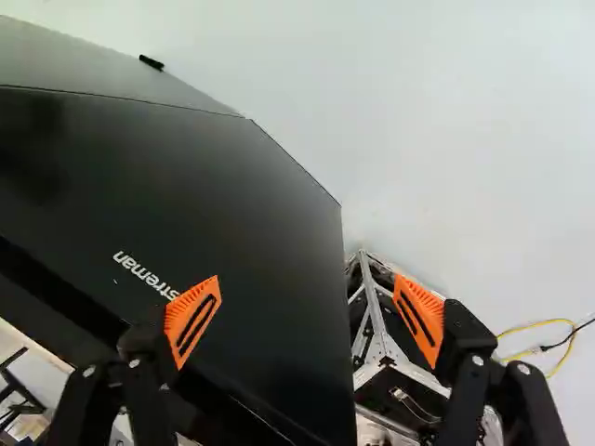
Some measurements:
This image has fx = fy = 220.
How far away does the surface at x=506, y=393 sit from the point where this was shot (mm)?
Around 100mm

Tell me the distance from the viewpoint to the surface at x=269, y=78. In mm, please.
Around 746mm

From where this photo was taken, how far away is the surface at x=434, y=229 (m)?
Around 0.882m

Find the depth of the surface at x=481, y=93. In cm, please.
Around 68.9cm

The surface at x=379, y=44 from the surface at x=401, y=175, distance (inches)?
Around 16.3in

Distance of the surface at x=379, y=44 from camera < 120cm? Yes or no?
Yes

